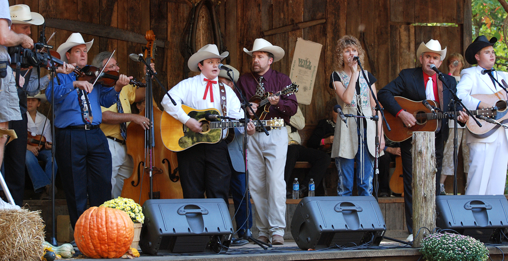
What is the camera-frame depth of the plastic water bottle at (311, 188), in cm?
1230.5
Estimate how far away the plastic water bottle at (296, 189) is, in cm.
1220.3
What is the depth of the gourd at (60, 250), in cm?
683.6
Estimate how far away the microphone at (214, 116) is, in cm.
879.7
